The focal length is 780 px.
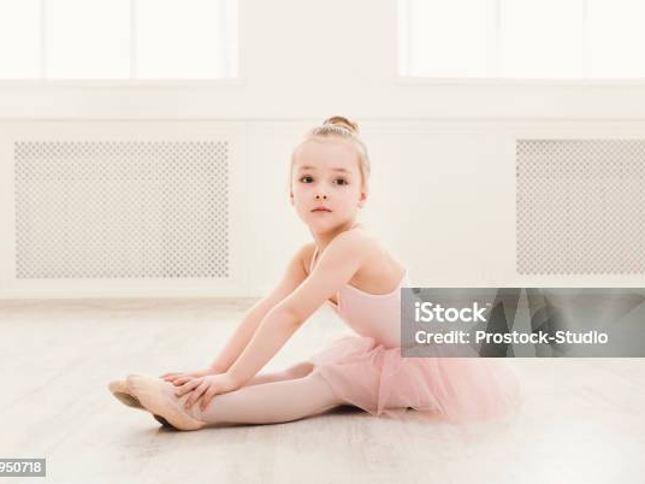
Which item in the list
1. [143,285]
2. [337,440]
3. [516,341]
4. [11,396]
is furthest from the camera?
[143,285]

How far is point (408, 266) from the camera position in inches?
125

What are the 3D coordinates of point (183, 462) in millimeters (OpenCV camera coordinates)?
(-176, 281, 988)

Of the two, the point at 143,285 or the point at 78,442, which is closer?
the point at 78,442

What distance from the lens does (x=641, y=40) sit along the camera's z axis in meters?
3.35

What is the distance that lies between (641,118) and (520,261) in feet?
2.53

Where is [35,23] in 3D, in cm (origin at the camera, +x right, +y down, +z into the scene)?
(-120, -91, 325)

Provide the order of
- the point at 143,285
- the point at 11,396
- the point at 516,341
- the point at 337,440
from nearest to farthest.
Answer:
the point at 337,440, the point at 11,396, the point at 516,341, the point at 143,285

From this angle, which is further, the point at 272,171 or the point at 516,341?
the point at 272,171

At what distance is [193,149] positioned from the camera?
10.4 ft

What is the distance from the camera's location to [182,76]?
129 inches

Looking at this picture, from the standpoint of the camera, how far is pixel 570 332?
7.82 feet

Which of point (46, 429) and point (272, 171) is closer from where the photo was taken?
point (46, 429)

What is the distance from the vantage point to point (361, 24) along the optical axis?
315 centimetres

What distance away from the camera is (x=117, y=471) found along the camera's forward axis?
0.96 metres

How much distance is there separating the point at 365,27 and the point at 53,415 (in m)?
2.30

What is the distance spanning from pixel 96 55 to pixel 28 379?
2.01 metres

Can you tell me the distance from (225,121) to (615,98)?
161 centimetres

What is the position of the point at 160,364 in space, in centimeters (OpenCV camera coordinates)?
(-37, 28, 176)

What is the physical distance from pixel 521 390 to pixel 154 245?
204cm

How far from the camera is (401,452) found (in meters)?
1.03

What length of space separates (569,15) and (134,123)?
188 cm

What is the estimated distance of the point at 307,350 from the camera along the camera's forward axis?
194 cm
